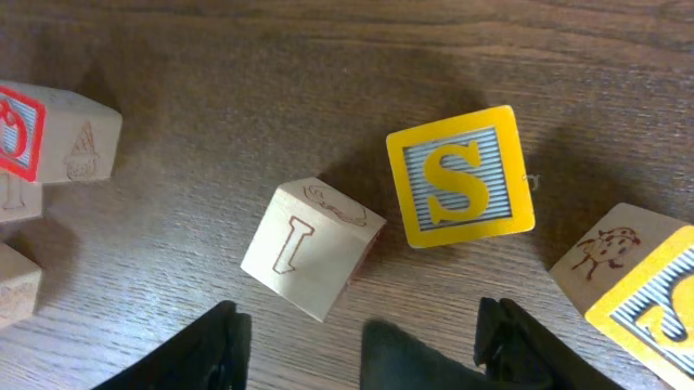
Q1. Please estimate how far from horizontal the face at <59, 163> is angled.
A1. 90°

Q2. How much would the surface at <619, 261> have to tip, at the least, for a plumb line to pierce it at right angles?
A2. 89°

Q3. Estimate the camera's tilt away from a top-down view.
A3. 17°

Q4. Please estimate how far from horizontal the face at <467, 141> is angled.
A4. 1°

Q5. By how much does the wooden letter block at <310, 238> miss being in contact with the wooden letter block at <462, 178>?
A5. 0.009 meters

